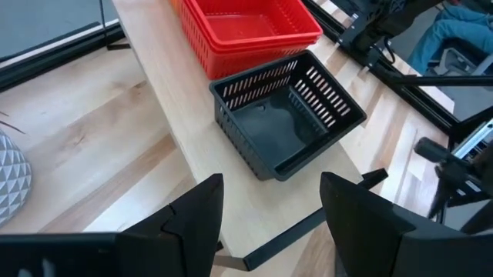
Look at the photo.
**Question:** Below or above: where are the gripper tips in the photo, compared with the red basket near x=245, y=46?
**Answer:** The gripper tips appear below the red basket near x=245, y=46 in the photo.

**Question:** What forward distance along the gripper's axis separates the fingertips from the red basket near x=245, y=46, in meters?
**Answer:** Close to 0.175 meters.

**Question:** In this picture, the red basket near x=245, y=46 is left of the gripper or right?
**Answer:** Left, as far as I can tell.

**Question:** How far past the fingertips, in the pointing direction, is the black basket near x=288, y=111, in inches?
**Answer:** Estimated 8.7 inches.

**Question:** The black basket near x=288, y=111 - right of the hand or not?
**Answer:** yes

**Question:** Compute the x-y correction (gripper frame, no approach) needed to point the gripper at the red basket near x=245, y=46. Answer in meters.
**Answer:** It's 0.015 meters left and 0.059 meters up.

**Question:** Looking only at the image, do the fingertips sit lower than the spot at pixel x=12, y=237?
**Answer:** No.

